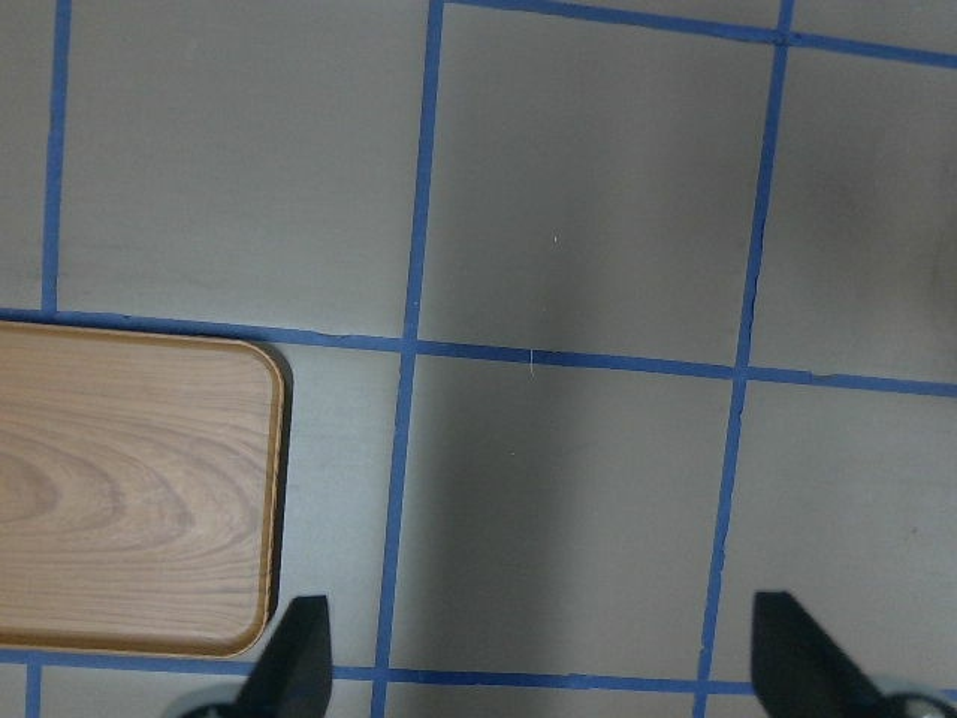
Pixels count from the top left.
lateral correction for the wooden tray at 141,440	Left
fingertip plane to the wooden tray at 141,440	12.3 in
